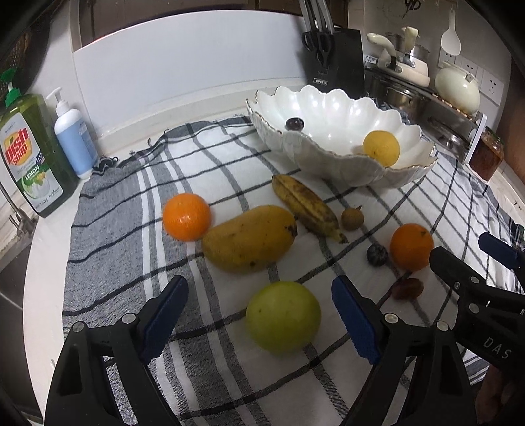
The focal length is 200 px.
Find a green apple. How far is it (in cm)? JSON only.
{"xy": [283, 316], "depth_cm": 10.2}
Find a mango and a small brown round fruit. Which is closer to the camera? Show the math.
Mango: pixel (249, 238), depth ≈ 14.6 cm
Small brown round fruit: pixel (352, 218), depth ≈ 17.9 cm
Depths: 14.6 < 17.9
Closer to the camera: mango
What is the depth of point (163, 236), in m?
0.185
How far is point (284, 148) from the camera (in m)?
0.204
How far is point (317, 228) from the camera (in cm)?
17.1
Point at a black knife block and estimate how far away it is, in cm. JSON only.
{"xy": [334, 56], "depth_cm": 30.8}
